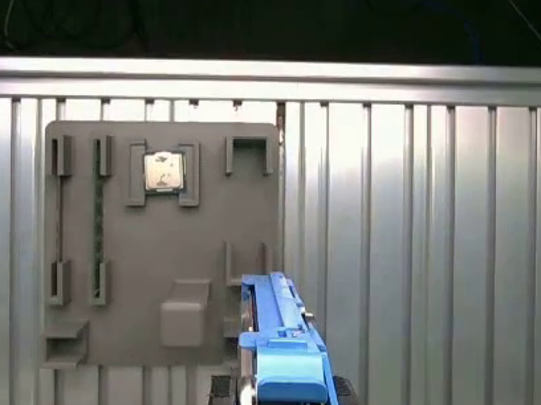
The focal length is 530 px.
How much distance separates the camera from the spot at pixel (69, 80)? 18.3 inches.
I'd like the distance from the camera to the spot at pixel (459, 90). 19.3 inches.
Work out how far the spot at pixel (180, 102) is from the spot at pixel (459, 90). 10.1 inches.
